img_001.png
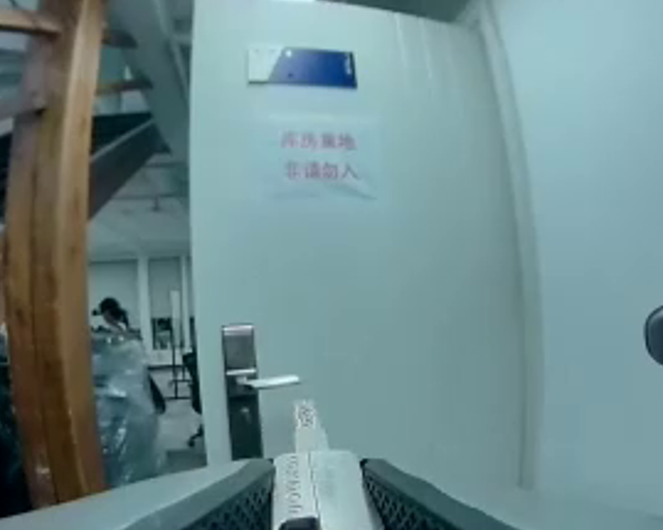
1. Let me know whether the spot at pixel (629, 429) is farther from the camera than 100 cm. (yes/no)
no
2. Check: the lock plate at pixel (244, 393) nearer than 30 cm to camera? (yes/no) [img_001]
no
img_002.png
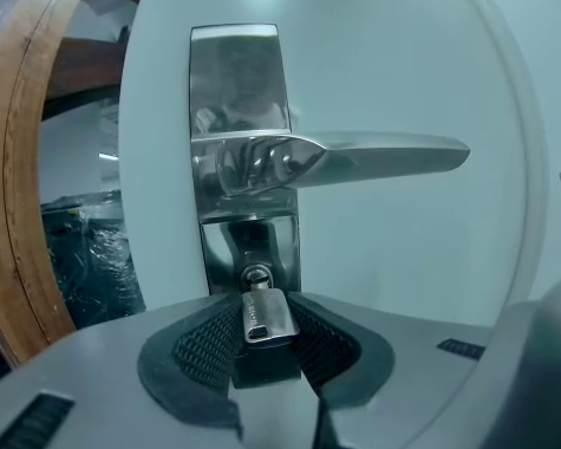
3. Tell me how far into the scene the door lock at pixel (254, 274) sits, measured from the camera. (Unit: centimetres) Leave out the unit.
10.7
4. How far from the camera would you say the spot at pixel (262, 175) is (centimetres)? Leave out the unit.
10.2
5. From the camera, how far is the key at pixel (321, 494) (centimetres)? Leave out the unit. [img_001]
8.9
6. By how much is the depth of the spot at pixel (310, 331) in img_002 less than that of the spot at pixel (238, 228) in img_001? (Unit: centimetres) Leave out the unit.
72.5
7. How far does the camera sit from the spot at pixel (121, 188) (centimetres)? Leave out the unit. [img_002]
8.0
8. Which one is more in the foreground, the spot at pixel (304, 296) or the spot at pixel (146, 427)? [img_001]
spot at pixel (304, 296)
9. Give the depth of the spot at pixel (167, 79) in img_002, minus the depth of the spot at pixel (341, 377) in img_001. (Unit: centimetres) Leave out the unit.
-76.1
